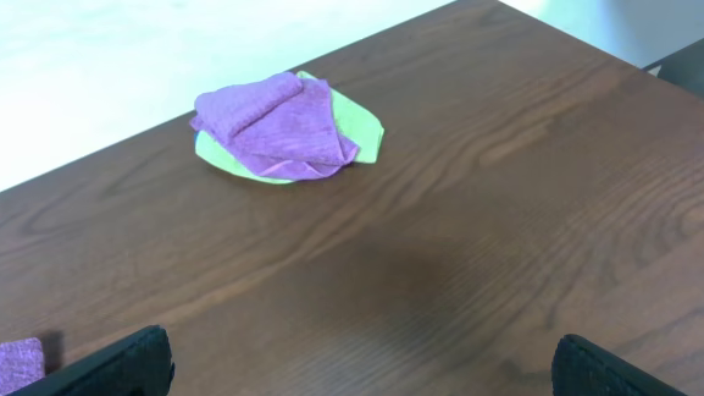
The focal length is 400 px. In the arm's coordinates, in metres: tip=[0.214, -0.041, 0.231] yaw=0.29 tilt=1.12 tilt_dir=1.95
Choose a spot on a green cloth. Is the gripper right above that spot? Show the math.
Green cloth: pixel (358, 124)
Where the gripper would land: below the picture
Error right in the picture ≈ -0.042 m
Error up in the picture ≈ 0.363 m
Picture right, in the arm's axes = (cos(yaw), sin(yaw)) = (cos(0.29), sin(0.29)) = (0.958, 0.286)
Picture up, in the arm's axes = (-sin(yaw), cos(yaw)) = (-0.286, 0.958)
Move = error right * picture right + error up * picture up = -0.042 * (0.958, 0.286) + 0.363 * (-0.286, 0.958) = (-0.144, 0.336) m
Goal = tip + move = (0.214, -0.041) + (-0.144, 0.336) = (0.070, 0.295) m
Length of the move = sqrt((-0.144)^2 + 0.336^2) = 0.366 m
Lined up (within 0.02 m)? 0.366 >= 0.02, so no
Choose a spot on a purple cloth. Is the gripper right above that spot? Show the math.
Purple cloth: pixel (266, 117)
Where the gripper would land: below the picture
Error right in the picture ≈ -0.140 m
Error up in the picture ≈ 0.341 m
Picture right, in the arm's axes = (cos(yaw), sin(yaw)) = (cos(0.29), sin(0.29)) = (0.958, 0.286)
Picture up, in the arm's axes = (-sin(yaw), cos(yaw)) = (-0.286, 0.958)
Move = error right * picture right + error up * picture up = -0.140 * (0.958, 0.286) + 0.341 * (-0.286, 0.958) = (-0.232, 0.287) m
Goal = tip + move = (0.214, -0.041) + (-0.232, 0.287) = (-0.018, 0.246) m
Length of the move = sqrt((-0.232)^2 + 0.287^2) = 0.369 m
Lined up (within 0.02 m)? 0.369 >= 0.02, so no
